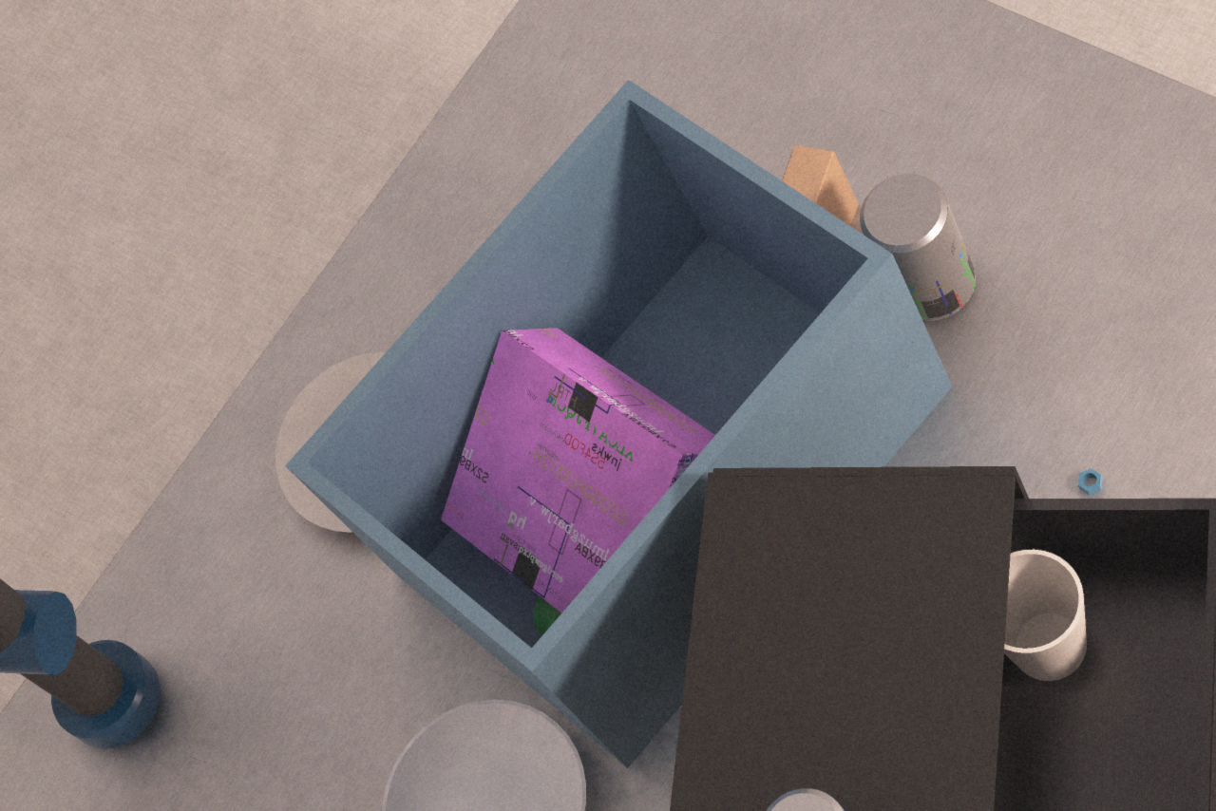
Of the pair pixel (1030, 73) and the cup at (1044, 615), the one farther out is pixel (1030, 73).
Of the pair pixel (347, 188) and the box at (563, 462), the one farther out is pixel (347, 188).
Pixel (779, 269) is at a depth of 6.9 feet.
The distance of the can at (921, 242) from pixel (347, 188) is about 4.3 feet.
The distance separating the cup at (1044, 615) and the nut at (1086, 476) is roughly 0.6 feet.
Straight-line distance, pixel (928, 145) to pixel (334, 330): 1.7 feet.
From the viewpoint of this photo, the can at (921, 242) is 6.5 feet away.
